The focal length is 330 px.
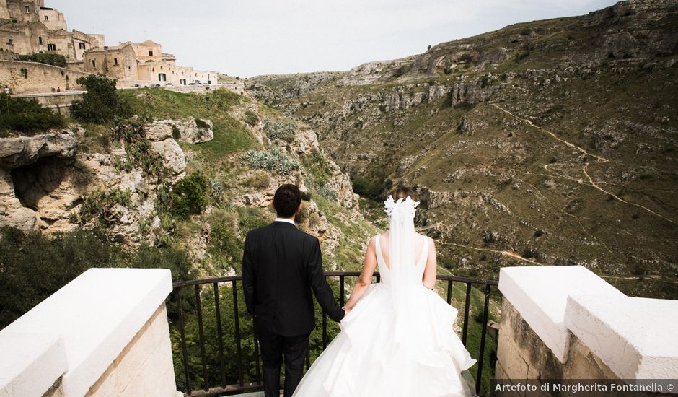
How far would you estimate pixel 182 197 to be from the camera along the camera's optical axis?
1686 centimetres

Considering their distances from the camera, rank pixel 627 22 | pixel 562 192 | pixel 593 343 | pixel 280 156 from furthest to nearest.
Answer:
pixel 627 22 > pixel 562 192 > pixel 280 156 > pixel 593 343

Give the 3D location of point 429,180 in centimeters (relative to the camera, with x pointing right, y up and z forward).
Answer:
(1508, 294, 5556)

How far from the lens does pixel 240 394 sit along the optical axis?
3787mm

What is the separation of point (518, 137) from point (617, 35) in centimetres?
2966

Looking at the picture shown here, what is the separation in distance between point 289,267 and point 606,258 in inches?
1684

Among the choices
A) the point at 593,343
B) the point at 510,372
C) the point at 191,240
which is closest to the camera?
the point at 593,343

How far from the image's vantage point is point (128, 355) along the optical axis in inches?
99.3

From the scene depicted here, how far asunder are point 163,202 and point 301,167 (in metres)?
13.3

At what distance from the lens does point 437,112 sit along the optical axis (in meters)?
76.7

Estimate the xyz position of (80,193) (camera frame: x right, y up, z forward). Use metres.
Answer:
(-10.18, 0.18, 13.12)

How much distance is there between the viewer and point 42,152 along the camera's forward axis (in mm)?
11875

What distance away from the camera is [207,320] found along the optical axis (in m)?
9.45

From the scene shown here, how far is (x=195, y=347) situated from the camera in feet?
24.5

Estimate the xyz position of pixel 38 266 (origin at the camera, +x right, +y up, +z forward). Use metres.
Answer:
(-8.72, -1.98, 9.68)

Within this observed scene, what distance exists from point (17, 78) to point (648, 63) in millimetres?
75333

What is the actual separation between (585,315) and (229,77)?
70713mm

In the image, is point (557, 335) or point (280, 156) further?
point (280, 156)

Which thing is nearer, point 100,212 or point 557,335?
point 557,335

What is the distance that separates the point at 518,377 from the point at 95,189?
15533 millimetres

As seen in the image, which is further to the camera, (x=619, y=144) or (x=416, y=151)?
(x=416, y=151)

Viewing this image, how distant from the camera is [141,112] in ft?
62.7

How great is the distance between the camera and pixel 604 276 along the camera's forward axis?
3278 centimetres
